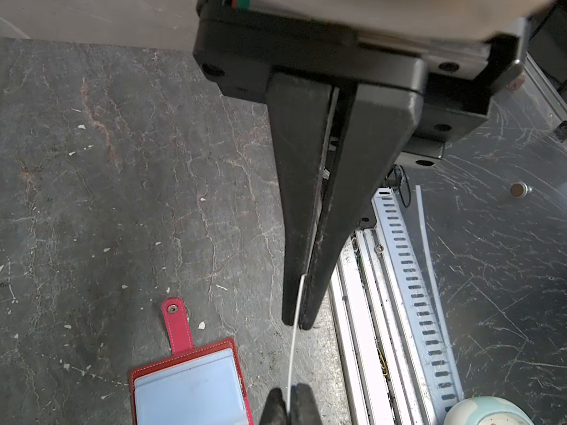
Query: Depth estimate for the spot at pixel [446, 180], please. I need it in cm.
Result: 51.4
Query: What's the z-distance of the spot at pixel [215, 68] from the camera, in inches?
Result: 4.4
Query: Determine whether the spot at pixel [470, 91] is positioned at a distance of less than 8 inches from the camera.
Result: Yep
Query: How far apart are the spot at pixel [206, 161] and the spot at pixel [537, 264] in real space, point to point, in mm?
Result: 499
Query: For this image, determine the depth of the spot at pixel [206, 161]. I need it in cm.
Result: 47.2
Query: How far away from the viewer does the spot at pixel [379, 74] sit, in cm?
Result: 9.3
